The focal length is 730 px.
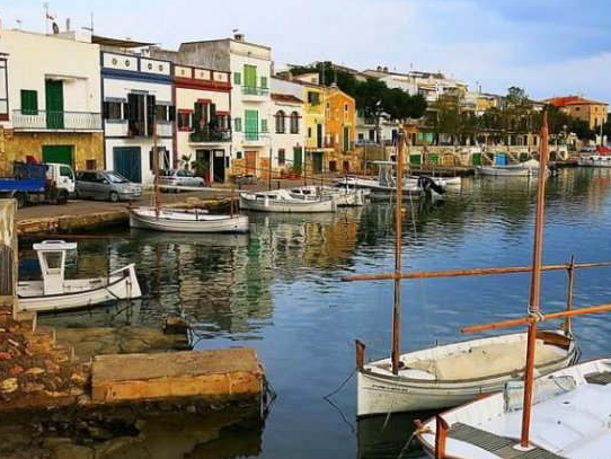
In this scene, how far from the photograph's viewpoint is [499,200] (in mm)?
61687

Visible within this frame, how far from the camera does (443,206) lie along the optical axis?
2202 inches

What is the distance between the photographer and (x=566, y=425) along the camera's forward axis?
1257 centimetres

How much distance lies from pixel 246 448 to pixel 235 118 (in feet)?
153

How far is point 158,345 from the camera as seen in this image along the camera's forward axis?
18174 mm

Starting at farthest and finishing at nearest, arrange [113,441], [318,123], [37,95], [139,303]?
[318,123], [37,95], [139,303], [113,441]

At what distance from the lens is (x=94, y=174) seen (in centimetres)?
4245

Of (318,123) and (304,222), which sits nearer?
(304,222)

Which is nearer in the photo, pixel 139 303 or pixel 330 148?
pixel 139 303

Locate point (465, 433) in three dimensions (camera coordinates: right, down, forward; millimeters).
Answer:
(2577, 3289, 11777)

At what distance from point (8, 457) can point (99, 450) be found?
4.49 ft

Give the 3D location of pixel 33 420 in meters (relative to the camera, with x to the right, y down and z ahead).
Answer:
(-4.82, 3.37, 13.38)

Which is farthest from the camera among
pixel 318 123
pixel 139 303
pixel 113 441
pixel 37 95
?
pixel 318 123

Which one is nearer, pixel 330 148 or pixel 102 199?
pixel 102 199

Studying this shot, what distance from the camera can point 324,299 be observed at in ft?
84.8

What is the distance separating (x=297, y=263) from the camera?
106 ft

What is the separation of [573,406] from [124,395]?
8.26 m

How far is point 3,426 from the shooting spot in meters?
13.0

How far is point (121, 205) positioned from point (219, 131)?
16.6 meters

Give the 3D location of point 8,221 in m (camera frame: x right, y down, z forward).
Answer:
(-7.44, -0.21, 18.76)

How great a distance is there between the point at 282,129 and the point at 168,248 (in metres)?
32.5

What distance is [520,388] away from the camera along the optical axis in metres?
13.0

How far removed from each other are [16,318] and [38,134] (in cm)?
3119
